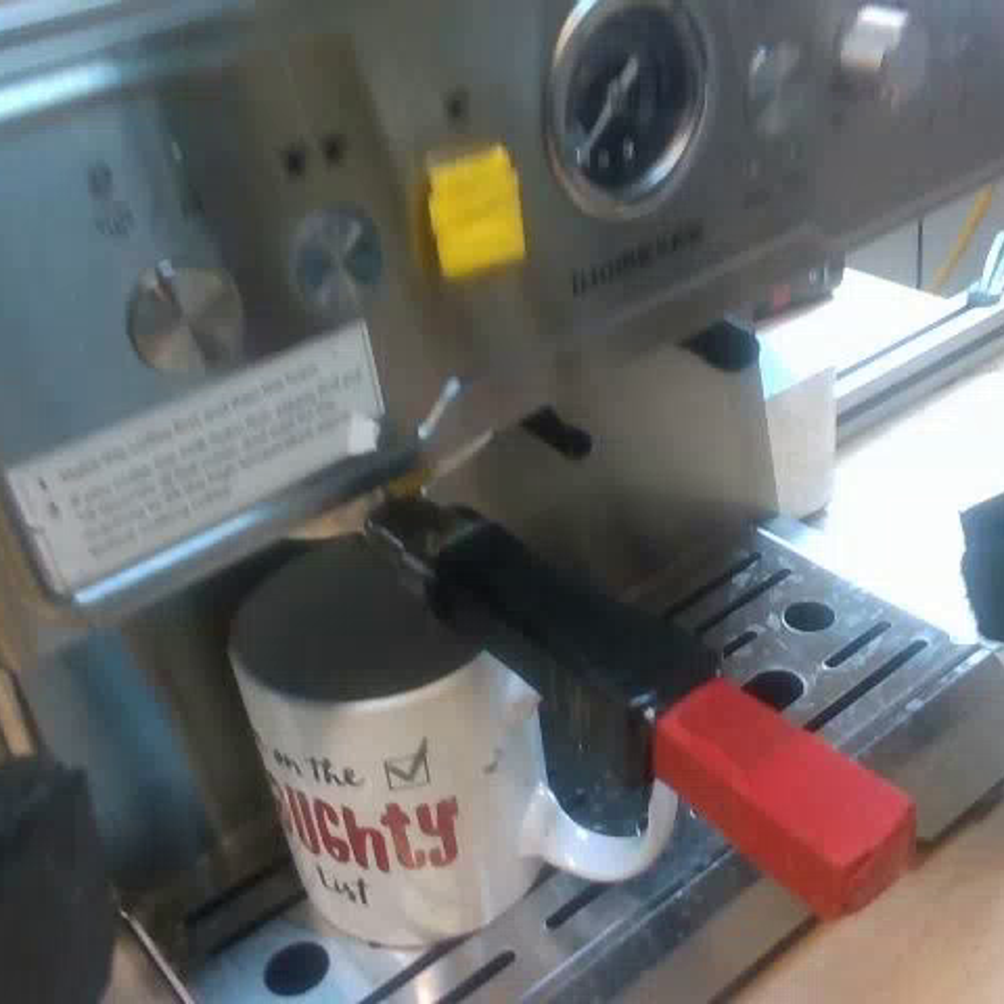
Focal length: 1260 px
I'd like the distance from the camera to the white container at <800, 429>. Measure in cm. 59.0 cm
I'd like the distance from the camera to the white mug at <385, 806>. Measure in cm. 33.6 cm
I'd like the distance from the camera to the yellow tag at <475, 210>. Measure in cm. 23.9 cm
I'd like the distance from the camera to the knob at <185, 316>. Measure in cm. 21.4 cm
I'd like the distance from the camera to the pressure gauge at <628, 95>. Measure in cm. 26.1 cm
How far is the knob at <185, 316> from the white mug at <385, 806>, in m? 0.165 m
